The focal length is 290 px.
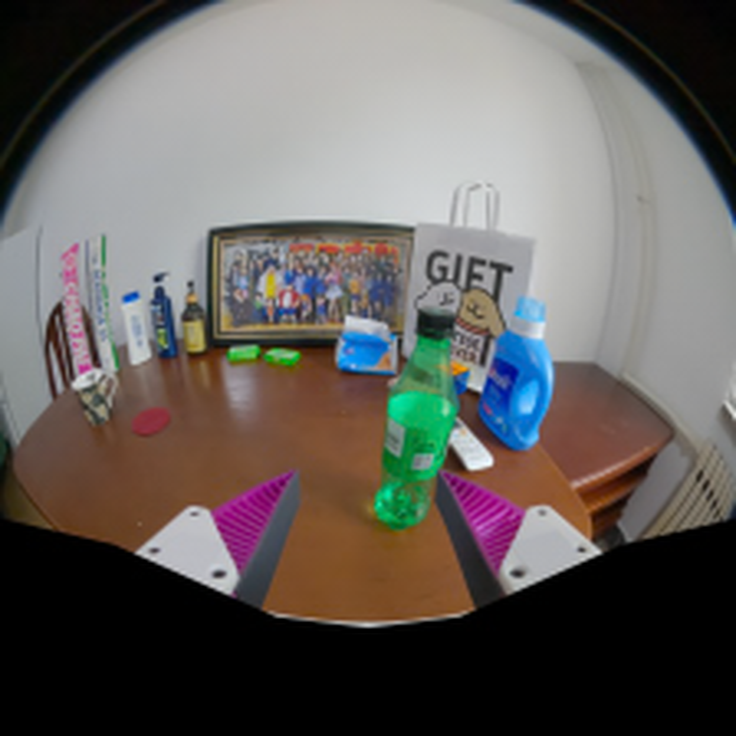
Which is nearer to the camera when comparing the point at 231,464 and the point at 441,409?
the point at 441,409

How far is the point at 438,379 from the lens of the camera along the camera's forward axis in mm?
227

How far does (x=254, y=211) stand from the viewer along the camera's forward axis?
710mm

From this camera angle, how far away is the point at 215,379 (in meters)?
0.597

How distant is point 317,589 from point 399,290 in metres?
0.748

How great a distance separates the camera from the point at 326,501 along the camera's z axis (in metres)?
0.332

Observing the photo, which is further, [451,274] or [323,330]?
[323,330]

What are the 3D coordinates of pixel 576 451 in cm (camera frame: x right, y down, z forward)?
(48.5, 19.8, 51.5)

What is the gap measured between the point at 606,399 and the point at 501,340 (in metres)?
0.687

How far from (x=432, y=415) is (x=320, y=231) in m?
0.671

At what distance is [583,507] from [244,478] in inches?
19.56

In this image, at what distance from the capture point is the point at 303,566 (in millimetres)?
242

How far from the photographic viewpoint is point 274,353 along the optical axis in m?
0.697

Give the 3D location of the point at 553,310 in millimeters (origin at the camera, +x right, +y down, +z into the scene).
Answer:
(732, -223, 950)

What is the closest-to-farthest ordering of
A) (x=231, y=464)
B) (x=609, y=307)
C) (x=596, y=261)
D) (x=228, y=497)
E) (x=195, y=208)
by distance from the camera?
(x=228, y=497) < (x=231, y=464) < (x=195, y=208) < (x=596, y=261) < (x=609, y=307)

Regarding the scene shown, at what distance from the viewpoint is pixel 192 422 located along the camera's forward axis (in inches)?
17.51

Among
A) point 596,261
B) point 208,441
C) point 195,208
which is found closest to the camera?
point 208,441

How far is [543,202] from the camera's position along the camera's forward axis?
769 millimetres

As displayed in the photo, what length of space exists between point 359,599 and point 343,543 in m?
0.075

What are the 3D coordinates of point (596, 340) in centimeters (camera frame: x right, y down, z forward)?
(108.2, -12.8, 103.5)

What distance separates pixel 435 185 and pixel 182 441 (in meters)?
0.920

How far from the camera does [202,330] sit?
68.7 cm
